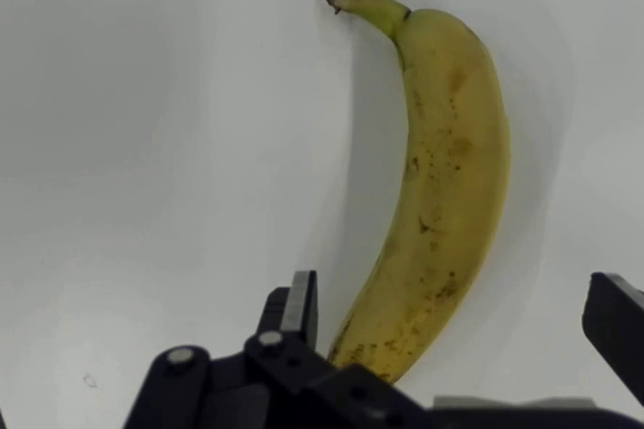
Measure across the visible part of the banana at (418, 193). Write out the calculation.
Actual size ~ 13.2 cm
Endpoints: (417, 10), (420, 355)
Apparent size = sqrt((420 - 417)**2 + (355 - 10)**2) = 345 px
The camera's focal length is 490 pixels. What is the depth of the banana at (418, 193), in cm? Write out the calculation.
Depth = focal length * actual size / apparent size = 490 * 13.2 / 345 = 18.7 cm
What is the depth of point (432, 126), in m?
0.18
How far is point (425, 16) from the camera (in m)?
0.18
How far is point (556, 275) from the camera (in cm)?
21.5
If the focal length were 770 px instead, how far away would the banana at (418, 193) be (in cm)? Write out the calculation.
Depth = focal length * actual size / apparent size = 770 * 13.2 / 345 = 29.5 cm
